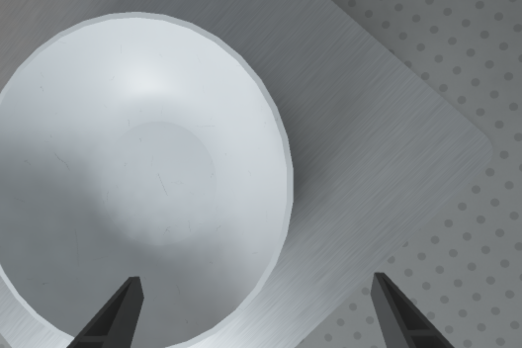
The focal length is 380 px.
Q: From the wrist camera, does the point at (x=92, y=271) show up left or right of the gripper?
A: Going by the photo, left.
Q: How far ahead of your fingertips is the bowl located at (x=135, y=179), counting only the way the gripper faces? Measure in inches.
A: Looks like 4.1 inches.
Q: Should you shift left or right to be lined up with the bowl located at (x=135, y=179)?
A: That's left.
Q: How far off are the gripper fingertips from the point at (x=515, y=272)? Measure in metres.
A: I'd put it at 0.149 metres.
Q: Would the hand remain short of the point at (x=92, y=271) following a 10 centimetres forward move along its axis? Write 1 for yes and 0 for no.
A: 0
